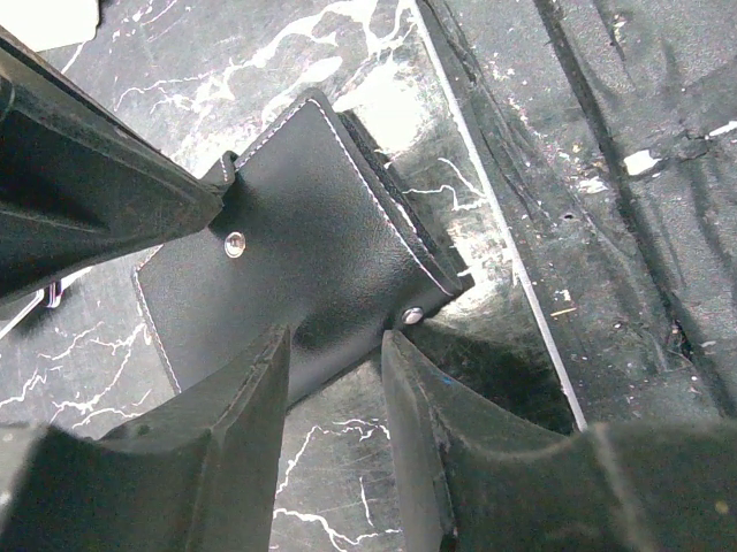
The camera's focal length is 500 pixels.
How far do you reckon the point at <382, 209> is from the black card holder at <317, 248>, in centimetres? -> Around 2.2 centimetres.
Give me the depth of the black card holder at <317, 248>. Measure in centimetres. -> Somewhere near 14.2 centimetres.
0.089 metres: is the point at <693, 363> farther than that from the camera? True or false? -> true
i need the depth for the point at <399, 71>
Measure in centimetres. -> That's 15.9 centimetres.
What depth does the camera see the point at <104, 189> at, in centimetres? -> 12.0 centimetres or so.
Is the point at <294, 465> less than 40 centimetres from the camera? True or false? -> true
